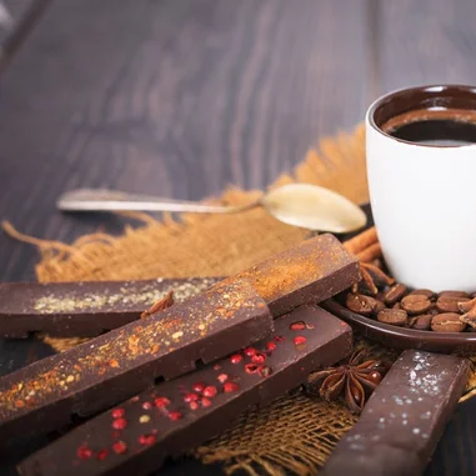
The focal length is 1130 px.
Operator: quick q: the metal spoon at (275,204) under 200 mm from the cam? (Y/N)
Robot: N
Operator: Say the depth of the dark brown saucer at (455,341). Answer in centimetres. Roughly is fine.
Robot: 38 cm
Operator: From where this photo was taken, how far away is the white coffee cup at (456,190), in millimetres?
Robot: 394 mm
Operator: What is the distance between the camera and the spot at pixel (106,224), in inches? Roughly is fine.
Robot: 20 in
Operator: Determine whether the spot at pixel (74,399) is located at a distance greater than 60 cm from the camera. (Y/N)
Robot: N
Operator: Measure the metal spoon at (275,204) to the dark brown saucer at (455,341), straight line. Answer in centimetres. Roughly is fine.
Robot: 13 cm
